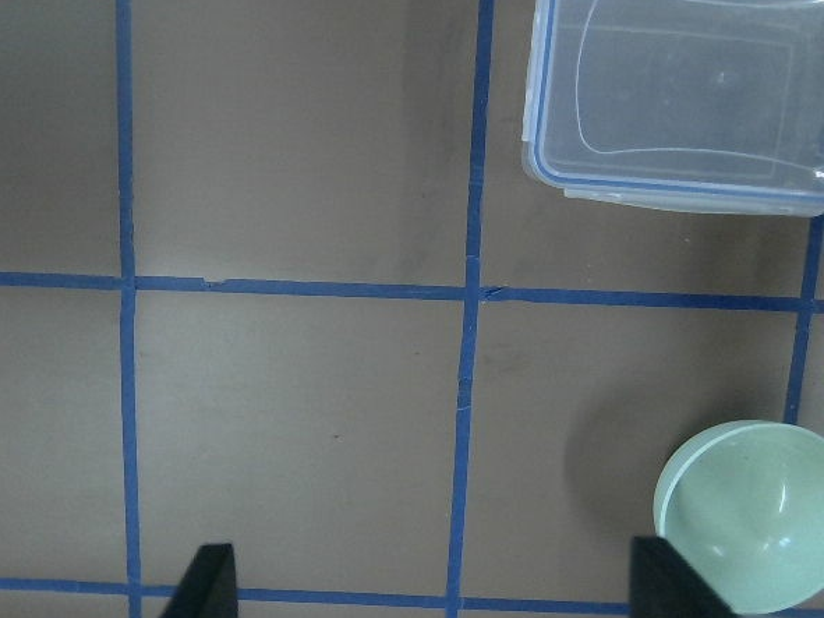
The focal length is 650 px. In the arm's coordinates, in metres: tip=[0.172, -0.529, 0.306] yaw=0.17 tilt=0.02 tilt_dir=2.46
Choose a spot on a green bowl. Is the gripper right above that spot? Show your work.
Green bowl: pixel (738, 498)
Going straight down, the gripper lands at: (405, 360)
Offset right in the picture ≈ 0.245 m
Offset up in the picture ≈ -0.110 m
Picture right, in the arm's axes = (cos(yaw), sin(yaw)) = (cos(0.17), sin(0.17)) = (0.986, 0.169)
Picture up, in the arm's axes = (-sin(yaw), cos(yaw)) = (-0.169, 0.986)
Move = offset right × picture right + offset up × picture up = 0.245 × (0.986, 0.169) + (-0.110) × (-0.169, 0.986) = (0.260, -0.067) m
New position = tip + move = (0.172, -0.529) + (0.260, -0.067) = (0.432, -0.596) m
Length of the move = √(0.260² + (-0.067)²) = 0.268 m
Lined up (within 0.02 m)? 0.268 ≥ 0.02, so no
